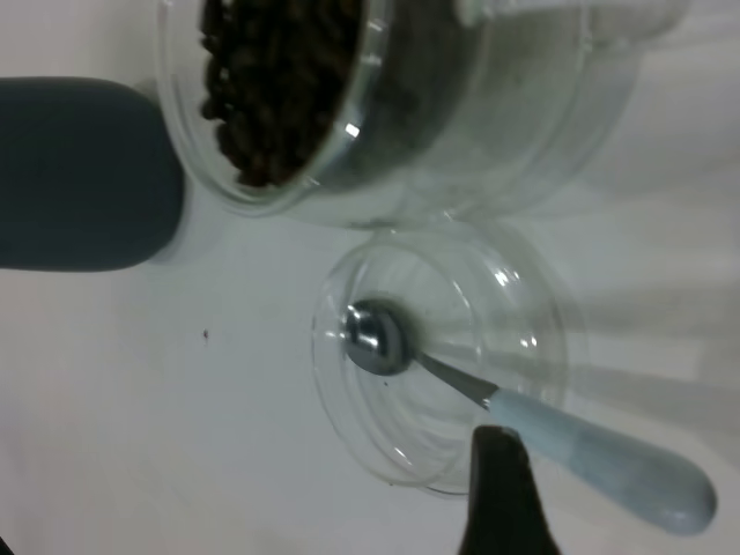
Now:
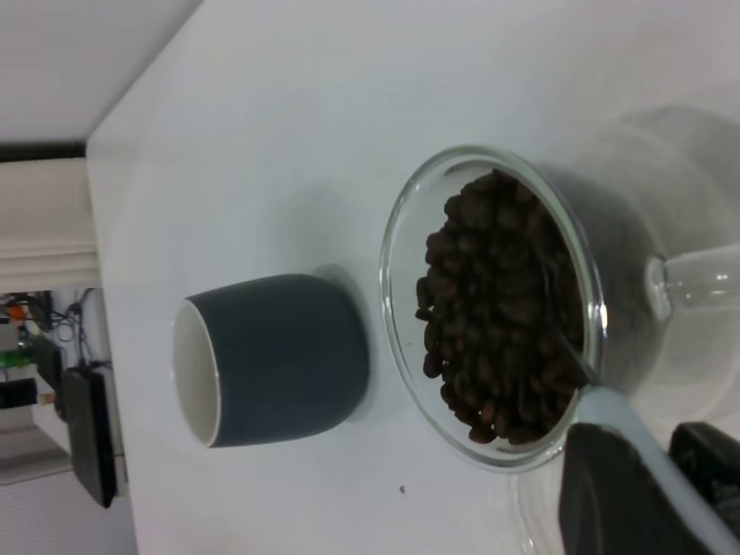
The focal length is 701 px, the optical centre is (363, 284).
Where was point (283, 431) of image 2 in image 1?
[68, 255]
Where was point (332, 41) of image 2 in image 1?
out of view
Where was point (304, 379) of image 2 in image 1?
[96, 194]
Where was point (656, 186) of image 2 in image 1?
out of view
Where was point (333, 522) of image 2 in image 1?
[132, 376]
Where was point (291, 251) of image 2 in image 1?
[109, 67]
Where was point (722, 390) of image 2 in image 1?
[533, 191]
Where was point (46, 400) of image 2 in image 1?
out of view
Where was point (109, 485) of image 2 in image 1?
out of view
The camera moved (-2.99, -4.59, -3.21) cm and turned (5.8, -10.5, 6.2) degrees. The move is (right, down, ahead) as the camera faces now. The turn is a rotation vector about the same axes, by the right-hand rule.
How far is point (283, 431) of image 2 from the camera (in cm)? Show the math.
Same point in image 1: (68, 255)
Lens distortion: small
Corrected for the turn = (68, 255) rotated by (-5.8, 10.5, -6.2) degrees = (212, 349)
Parallax in y = 349 - 431 = -82 px
Pixels from centre = 349 - 284 = 65 px
Depth = (focal length * move down - pixels from centre * move ahead) / parallax = (701 * (-4.59) - 65 * (-3.21)) / (-82) = (-3217.59 - (-208.65)) / (-82) = -3008.94 / (-82) = 36.7 cm
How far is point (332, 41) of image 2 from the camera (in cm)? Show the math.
Same point in image 1: out of view, so can't triangulate
Depth ~ 38.5 cm
